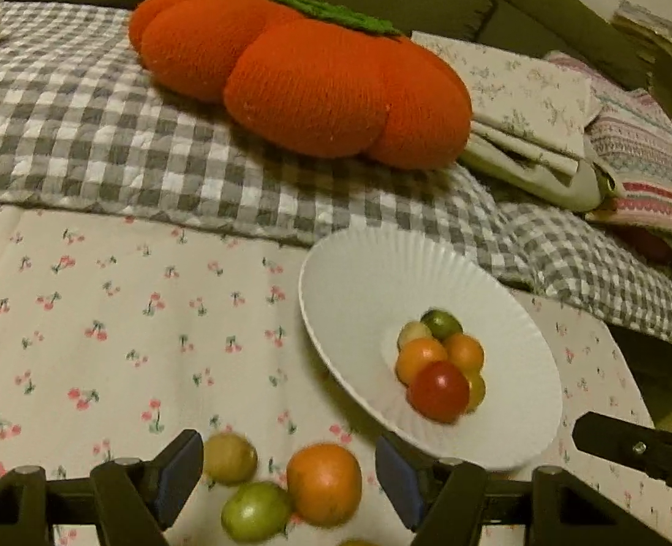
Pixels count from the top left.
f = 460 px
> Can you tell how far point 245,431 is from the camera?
0.233 meters
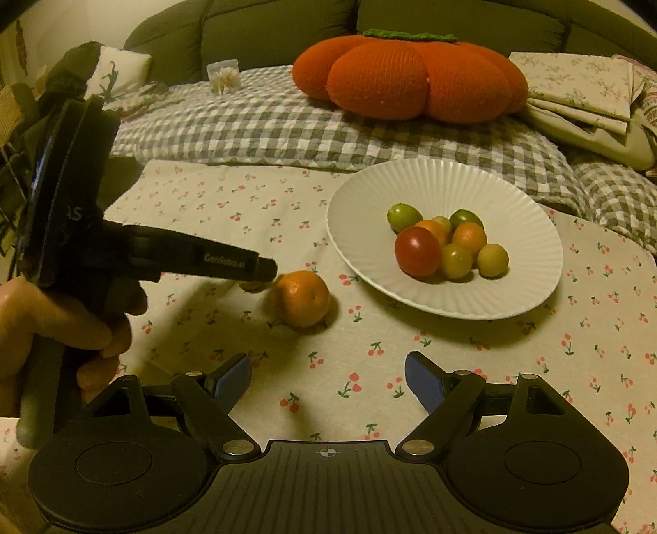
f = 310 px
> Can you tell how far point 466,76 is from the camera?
0.270 meters
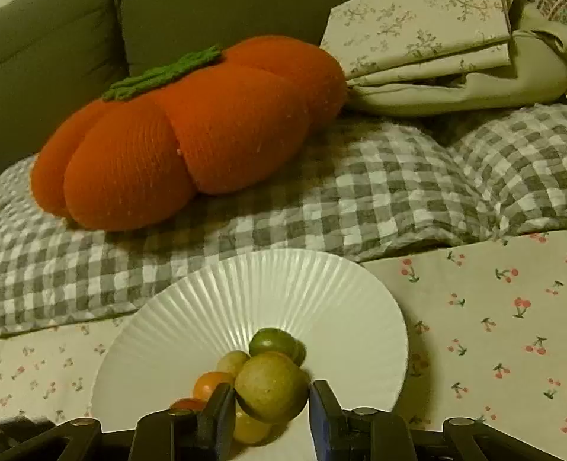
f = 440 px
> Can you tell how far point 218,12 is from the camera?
0.763 meters
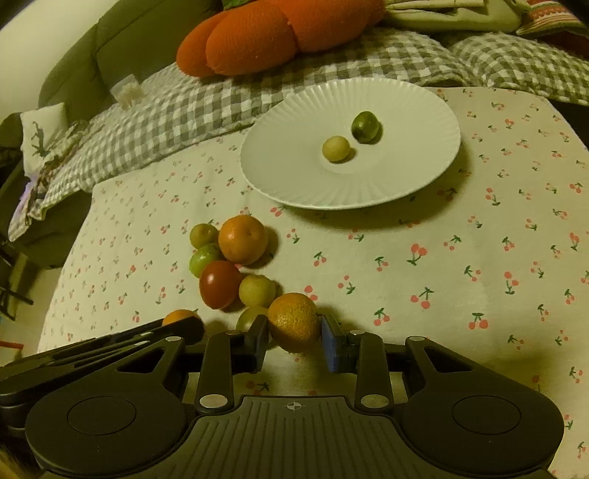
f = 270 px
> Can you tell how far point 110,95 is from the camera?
0.783 meters
